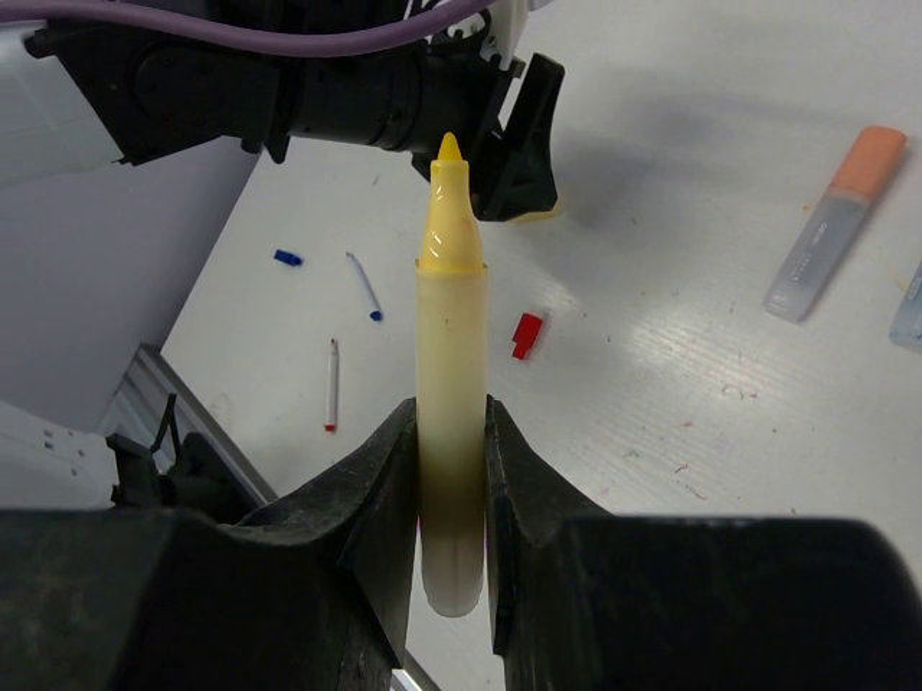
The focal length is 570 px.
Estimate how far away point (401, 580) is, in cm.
10.0
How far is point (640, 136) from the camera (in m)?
0.417
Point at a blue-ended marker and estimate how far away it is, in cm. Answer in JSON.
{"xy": [285, 258], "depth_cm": 60.2}
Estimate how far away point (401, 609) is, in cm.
10.0
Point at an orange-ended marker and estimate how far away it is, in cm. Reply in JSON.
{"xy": [869, 166], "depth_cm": 31.5}
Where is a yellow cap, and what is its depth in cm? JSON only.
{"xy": [453, 248], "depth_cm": 10.7}
